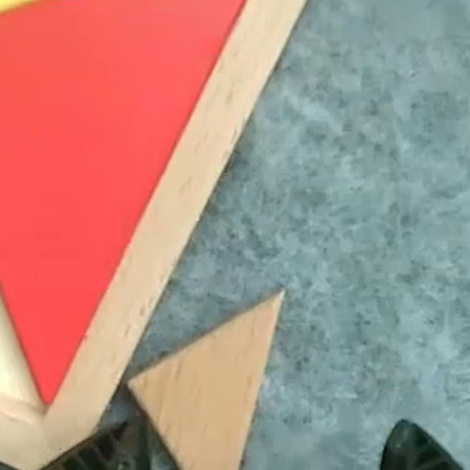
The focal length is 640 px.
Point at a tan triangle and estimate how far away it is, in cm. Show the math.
Position in the image: (199, 394)
Edges: (135, 378), (254, 409)
Size in the image = √((254 − 135)² + (409 − 378)²) = 123 px
Physical size ≈ 2.4 cm
Distance = focal length × physical size / size in the image = 640 × 2.4 / 123 = 12.5 cm
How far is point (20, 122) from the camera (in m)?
0.112
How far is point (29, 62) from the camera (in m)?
0.111
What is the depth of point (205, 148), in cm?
11.4
